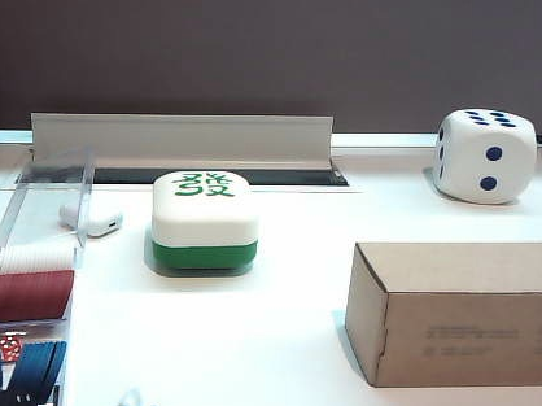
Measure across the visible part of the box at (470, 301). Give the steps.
True size ≈ 9.0 cm
Endpoints: (470, 243), (470, 385)
Size in the image = 385 - 243 = 142 px
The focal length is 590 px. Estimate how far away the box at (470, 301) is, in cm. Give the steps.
Depth = focal length * true size / size in the image = 590 * 9.0 / 142 = 37.4 cm
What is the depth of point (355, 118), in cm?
75.8
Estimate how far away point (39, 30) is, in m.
0.703
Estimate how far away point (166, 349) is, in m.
0.393
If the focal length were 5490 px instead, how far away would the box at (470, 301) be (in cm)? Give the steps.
Depth = focal length * true size / size in the image = 5490 * 9.0 / 142 = 348.0 cm
